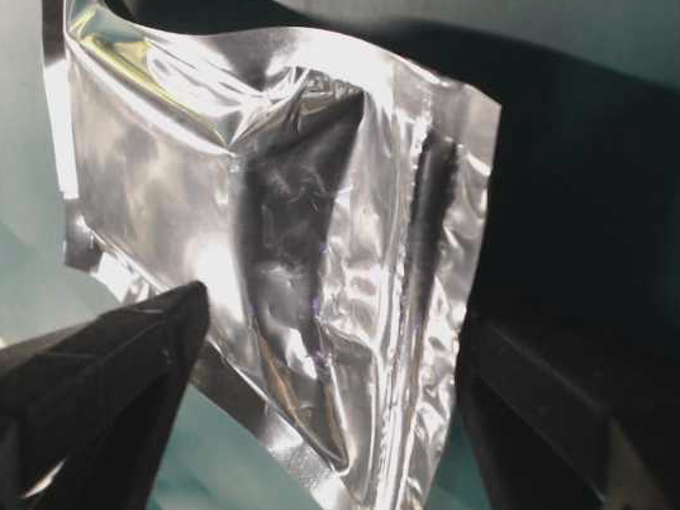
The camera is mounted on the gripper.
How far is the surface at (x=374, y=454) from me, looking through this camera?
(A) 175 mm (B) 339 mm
(A) 175 mm
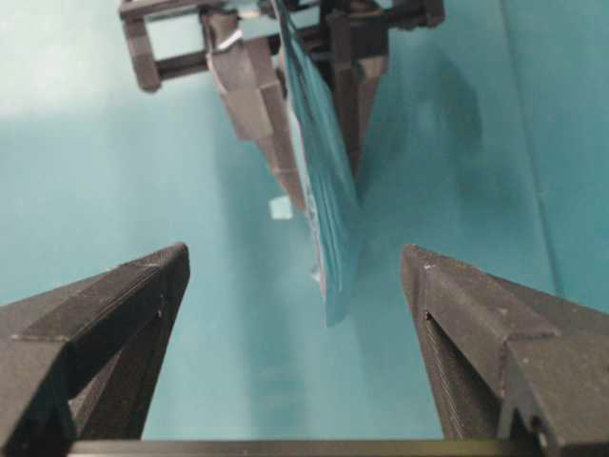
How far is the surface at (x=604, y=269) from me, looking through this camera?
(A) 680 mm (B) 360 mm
(B) 360 mm
